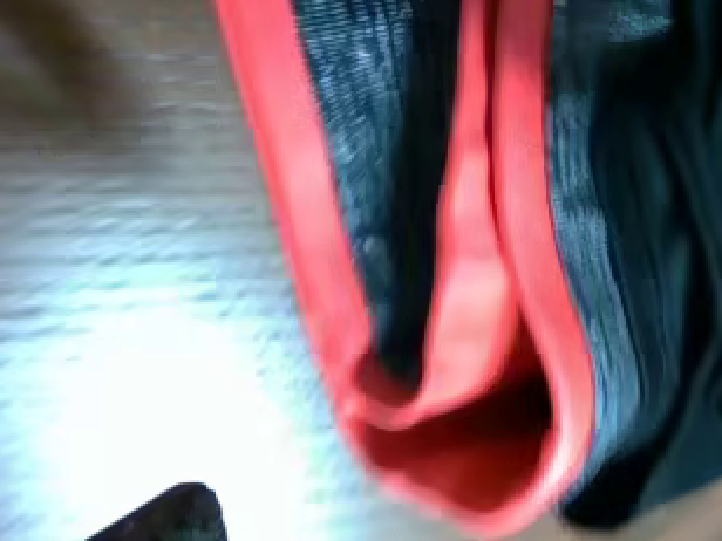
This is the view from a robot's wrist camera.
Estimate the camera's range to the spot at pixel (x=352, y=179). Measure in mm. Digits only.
145
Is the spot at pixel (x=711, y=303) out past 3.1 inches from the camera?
Yes
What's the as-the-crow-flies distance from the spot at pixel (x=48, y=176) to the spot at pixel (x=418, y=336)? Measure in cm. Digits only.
7.2
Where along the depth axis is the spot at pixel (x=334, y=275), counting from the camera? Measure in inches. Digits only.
5.9
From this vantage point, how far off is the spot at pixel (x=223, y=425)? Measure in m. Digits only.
0.163
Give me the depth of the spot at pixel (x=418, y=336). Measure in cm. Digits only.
15.8
